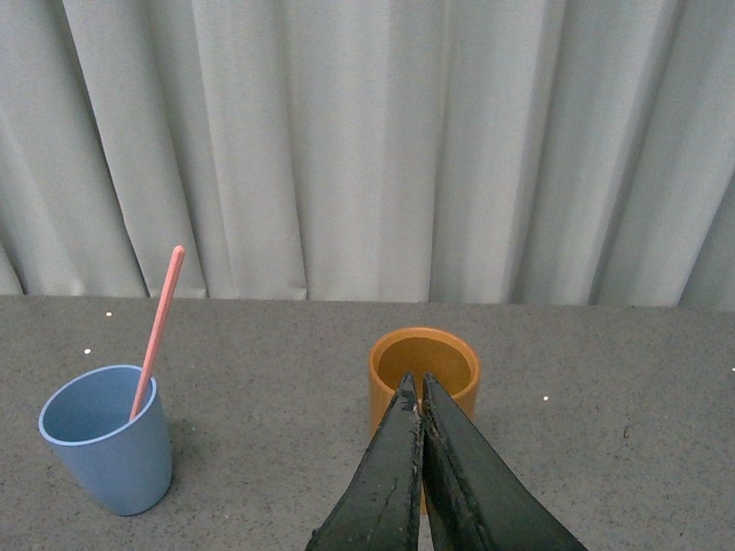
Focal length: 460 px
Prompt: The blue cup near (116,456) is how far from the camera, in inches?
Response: Looks like 12.5 inches.

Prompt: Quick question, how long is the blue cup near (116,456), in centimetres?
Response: Best guess, 11.8 centimetres.

